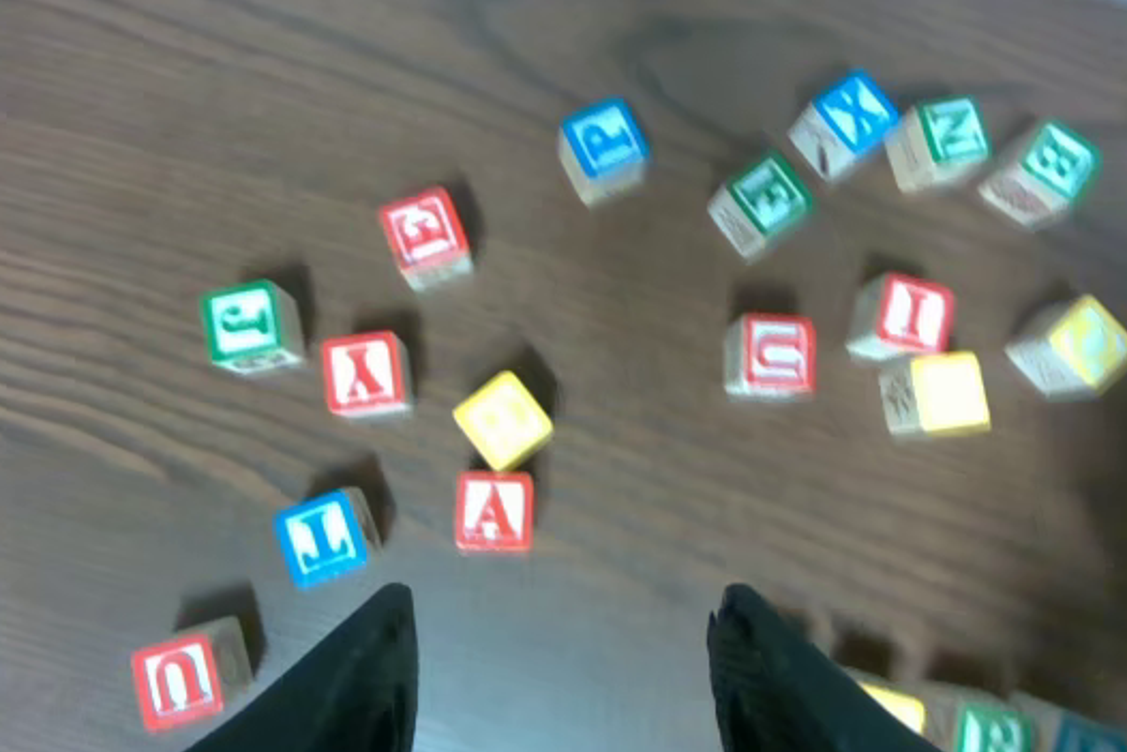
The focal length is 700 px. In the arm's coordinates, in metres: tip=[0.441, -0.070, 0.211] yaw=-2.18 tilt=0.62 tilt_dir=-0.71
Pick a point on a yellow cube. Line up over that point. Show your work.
Yellow cube: pixel (933, 384)
Spot straight below the gripper: (524, 537)
Offset right in the image ≈ 0.171 m
Offset up in the image ≈ 0.063 m
Image right, in the arm's axes = (cos(yaw), sin(yaw)) = (cos(-2.18), sin(-2.18)) = (-0.572, -0.820)
Image up, in the arm's axes = (-sin(yaw), cos(yaw)) = (0.820, -0.572)
Move = offset right × image right + offset up × image up = 0.171 × (-0.572, -0.820) + 0.063 × (0.820, -0.572) = (-0.046, -0.176) m
New position = tip + move = (0.441, -0.070) + (-0.046, -0.176) = (0.395, -0.246) m
Length of the move = √((-0.046)² + (-0.176)²) = 0.182 m
Already lined up (within 0.02 m)? 0.182 ≥ 0.02, so no
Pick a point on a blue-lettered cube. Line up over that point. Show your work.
Blue-lettered cube: pixel (847, 121)
Spot straight below the gripper: (524, 537)
Offset right in the image ≈ 0.139 m
Offset up in the image ≈ 0.180 m
Image right, in the arm's axes = (cos(yaw), sin(yaw)) = (cos(-2.18), sin(-2.18)) = (-0.572, -0.820)
Image up, in the arm's axes = (-sin(yaw), cos(yaw)) = (0.820, -0.572)
Move = offset right × image right + offset up × image up = 0.139 × (-0.572, -0.820) + 0.180 × (0.820, -0.572) = (0.068, -0.217) m
New position = tip + move = (0.441, -0.070) + (0.068, -0.217) = (0.509, -0.287) m
Length of the move = √(0.068² + (-0.217)²) = 0.227 m
Already lined up (within 0.02 m)? 0.227 ≥ 0.02, so no
